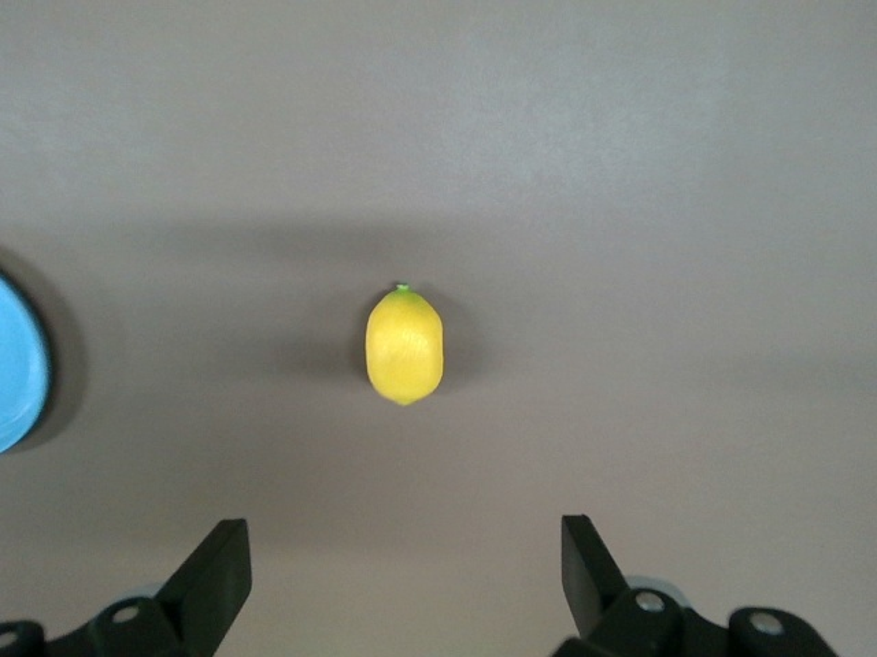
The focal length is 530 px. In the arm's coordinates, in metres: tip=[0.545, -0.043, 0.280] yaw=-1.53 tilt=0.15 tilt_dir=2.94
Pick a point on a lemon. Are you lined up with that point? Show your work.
Lemon: at (403, 331)
Going straight down, the gripper lands at: (435, 326)
Offset right in the image: about -0.023 m
Offset up in the image: about 0.000 m
Image right, in the arm's axes = (cos(yaw), sin(yaw)) = (cos(-1.53), sin(-1.53)) = (0.041, -0.999)
Image up, in the arm's axes = (-sin(yaw), cos(yaw)) = (0.999, 0.041)
Move = offset right * image right + offset up * image up = -0.023 * (0.041, -0.999) + 0.000 * (0.999, 0.041) = (-0.001, 0.023) m
New position = tip + move = (0.545, -0.043) + (-0.001, 0.023) = (0.544, -0.020) m
Length of the move = sqrt((-0.001)^2 + 0.023^2) = 0.023 m
Lined up (within 0.02 m)? 0.023 >= 0.02, so no
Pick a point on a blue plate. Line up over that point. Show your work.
Blue plate: at (25, 372)
Going straight down, the gripper lands at: (435, 326)
Offset right in the image: about -0.347 m
Offset up in the image: about -0.046 m
Image right, in the arm's axes = (cos(yaw), sin(yaw)) = (cos(-1.53), sin(-1.53)) = (0.041, -0.999)
Image up, in the arm's axes = (-sin(yaw), cos(yaw)) = (0.999, 0.041)
Move = offset right * image right + offset up * image up = -0.347 * (0.041, -0.999) + (-0.046) * (0.999, 0.041) = (-0.060, 0.345) m
New position = tip + move = (0.545, -0.043) + (-0.060, 0.345) = (0.485, 0.302) m
Length of the move = sqrt((-0.060)^2 + 0.345^2) = 0.350 m
Lined up before the move (within 0.02 m)? 0.350 >= 0.02, so no
